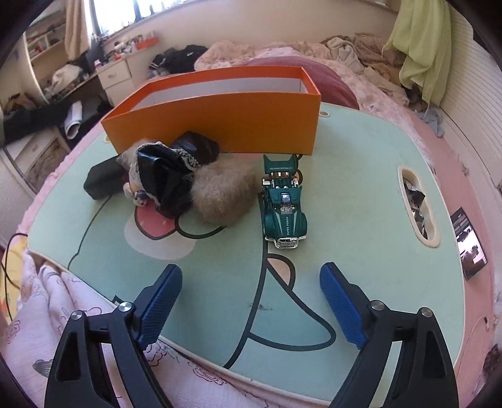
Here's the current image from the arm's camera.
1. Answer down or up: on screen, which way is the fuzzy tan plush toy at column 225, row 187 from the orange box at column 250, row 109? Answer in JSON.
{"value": "down"}
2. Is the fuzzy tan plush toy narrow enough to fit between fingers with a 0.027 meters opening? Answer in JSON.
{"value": false}
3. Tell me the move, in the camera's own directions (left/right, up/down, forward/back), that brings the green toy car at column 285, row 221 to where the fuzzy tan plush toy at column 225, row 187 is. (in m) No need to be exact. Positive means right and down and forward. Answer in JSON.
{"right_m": -0.04, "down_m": -0.02, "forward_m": 0.01}
